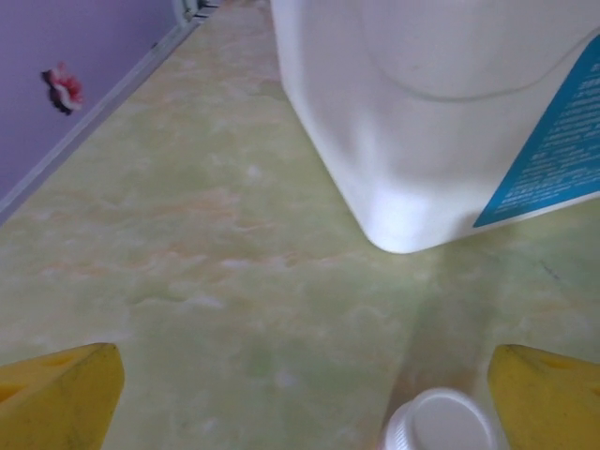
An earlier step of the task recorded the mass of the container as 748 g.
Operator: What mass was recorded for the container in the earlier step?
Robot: The recorded mass of the container was 748 g.
Operator: Distance of the cap seen at (441,424) from the lens, in mm? No need to be exact.
Robot: The cap seen at (441,424) lies at roughly 102 millimetres from the camera.
Operator: How far back from the lens is the point at (36,18), in mm? No need to be exact.
Robot: The estimated depth of the point at (36,18) from the camera is 292 millimetres.
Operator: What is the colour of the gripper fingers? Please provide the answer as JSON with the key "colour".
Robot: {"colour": "yellow"}
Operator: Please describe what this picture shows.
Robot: The picture shows a marbled surface with a large white plastic container and a round, ridged white cap on it, seen between the two fingers of a gripper.
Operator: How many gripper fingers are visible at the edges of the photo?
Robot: Two gripper fingers are visible.
Operator: Depth to the point at (138,402), please. (Unit: mm) No need to be exact.
Robot: The point at (138,402) is at a depth of 155 millimetres.
